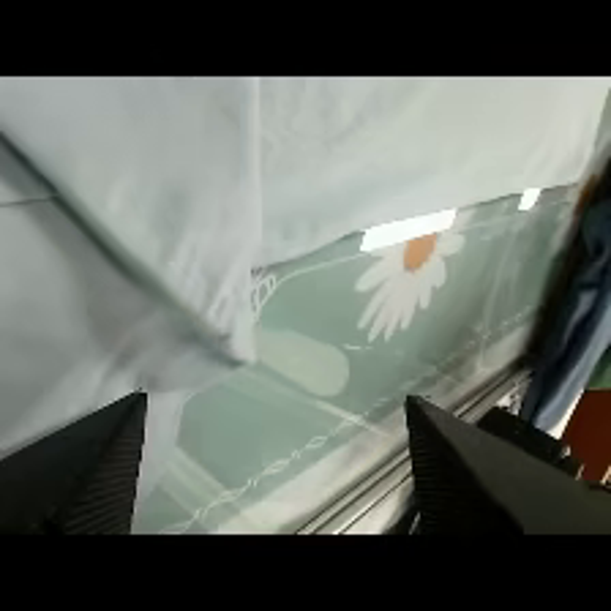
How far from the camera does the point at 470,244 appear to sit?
1.365ft

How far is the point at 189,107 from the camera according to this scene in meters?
0.186

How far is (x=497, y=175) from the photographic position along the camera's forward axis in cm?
39.6

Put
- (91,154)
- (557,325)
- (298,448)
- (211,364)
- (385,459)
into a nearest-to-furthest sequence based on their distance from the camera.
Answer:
(91,154), (211,364), (298,448), (385,459), (557,325)

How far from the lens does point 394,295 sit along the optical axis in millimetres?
358

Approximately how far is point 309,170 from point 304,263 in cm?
4.2

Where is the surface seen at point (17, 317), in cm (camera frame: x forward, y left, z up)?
(17.2, 7.0, 0.0)

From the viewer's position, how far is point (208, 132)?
196 mm

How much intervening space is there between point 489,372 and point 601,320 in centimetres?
13.0

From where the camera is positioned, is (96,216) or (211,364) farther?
(211,364)

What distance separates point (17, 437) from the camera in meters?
0.190

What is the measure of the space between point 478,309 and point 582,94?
0.543ft

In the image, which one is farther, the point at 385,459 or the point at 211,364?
the point at 385,459

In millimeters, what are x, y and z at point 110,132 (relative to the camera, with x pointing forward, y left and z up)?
(170, 45, 48)

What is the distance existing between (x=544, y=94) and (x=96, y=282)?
319mm

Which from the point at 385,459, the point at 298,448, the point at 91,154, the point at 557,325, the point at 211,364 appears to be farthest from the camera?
the point at 557,325

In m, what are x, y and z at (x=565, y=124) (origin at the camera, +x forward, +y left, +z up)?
(0.451, -0.194, 0.133)

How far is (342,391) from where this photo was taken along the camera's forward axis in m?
0.361

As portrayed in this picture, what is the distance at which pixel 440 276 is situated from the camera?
401mm

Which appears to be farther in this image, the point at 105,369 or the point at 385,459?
the point at 385,459

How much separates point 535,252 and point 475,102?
257 mm

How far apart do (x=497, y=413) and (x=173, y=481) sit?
42.8 cm

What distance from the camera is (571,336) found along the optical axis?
0.687 meters
